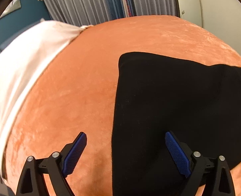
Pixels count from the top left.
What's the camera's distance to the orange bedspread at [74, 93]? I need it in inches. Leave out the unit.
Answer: 10.4
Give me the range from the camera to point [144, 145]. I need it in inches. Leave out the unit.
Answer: 5.2
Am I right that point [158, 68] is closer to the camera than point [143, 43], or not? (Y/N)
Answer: Y
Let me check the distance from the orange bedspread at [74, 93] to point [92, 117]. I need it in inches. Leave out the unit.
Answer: 4.3
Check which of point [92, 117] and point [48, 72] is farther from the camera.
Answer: point [48, 72]
